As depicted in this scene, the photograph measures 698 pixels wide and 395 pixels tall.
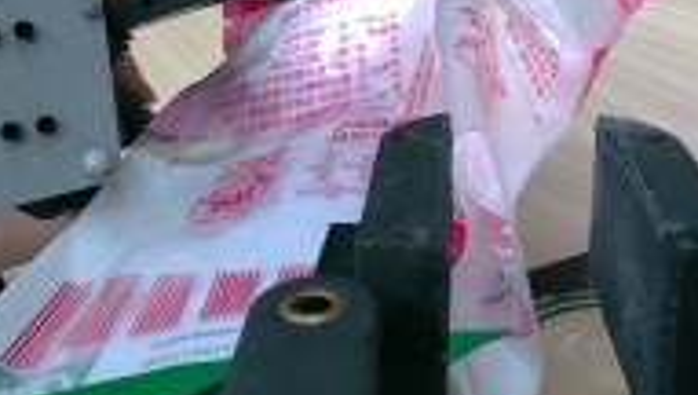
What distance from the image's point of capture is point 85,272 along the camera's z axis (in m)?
0.184

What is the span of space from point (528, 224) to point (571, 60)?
12.5 centimetres

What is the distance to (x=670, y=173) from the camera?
0.283 feet

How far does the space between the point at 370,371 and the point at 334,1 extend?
0.168 meters

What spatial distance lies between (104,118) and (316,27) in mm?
62

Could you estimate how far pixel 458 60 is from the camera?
18.4 cm

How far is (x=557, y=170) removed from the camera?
32.0 cm

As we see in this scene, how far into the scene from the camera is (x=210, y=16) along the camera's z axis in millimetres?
531

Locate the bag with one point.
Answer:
[487, 312]

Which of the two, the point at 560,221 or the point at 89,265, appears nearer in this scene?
the point at 89,265

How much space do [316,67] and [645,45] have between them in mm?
192

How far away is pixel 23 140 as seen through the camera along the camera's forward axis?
0.185m

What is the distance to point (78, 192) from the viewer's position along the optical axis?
202 mm

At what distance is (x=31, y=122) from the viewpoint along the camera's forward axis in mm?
185

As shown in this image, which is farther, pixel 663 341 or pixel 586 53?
pixel 586 53

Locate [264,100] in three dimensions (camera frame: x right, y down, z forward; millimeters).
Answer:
(-22, -26, 218)

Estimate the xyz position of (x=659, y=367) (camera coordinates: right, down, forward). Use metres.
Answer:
(0.031, 0.017, 0.078)

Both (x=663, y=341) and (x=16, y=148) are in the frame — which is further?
(x=16, y=148)
